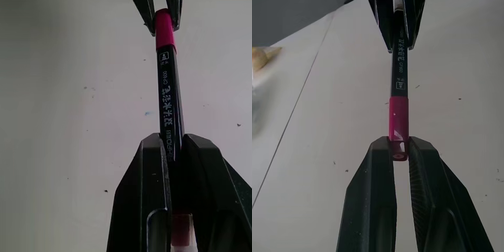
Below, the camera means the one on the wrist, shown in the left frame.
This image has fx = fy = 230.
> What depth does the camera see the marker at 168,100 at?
10 cm
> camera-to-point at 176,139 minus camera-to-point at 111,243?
3 cm
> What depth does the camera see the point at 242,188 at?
6 cm
